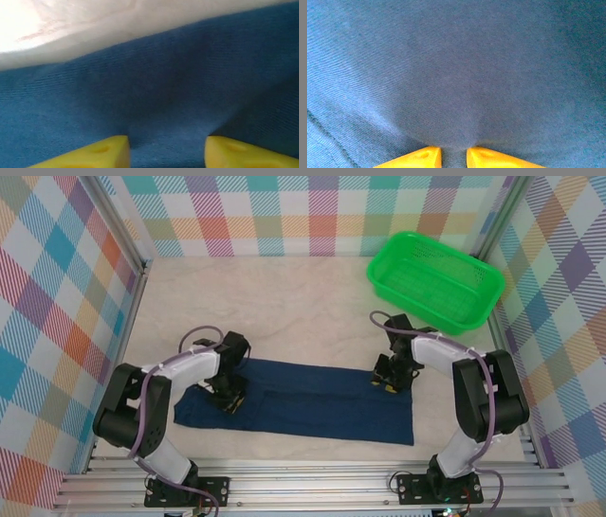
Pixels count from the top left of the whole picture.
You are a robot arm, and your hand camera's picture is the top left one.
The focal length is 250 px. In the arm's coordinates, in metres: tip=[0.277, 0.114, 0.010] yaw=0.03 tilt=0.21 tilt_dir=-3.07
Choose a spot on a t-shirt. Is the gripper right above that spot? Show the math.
T-shirt: pixel (187, 72)
Spot straight below the gripper: (168, 148)
Error right in the image ≈ 0.006 m
Error up in the image ≈ 0.035 m
Image right, in the arm's axes = (cos(yaw), sin(yaw)) = (cos(0.03), sin(0.03)) = (1.000, 0.030)
Image up, in the arm's axes = (-sin(yaw), cos(yaw)) = (-0.030, 1.000)
Move = error right * image right + error up * image up = 0.006 * (1.000, 0.030) + 0.035 * (-0.030, 1.000) = (0.005, 0.035) m
Goal = tip + move = (0.277, 0.114) + (0.005, 0.035) = (0.282, 0.149) m
Distance to move = sqrt(0.005^2 + 0.035^2) = 0.035 m
Lined up (within 0.02 m)? 0.035 >= 0.02, so no
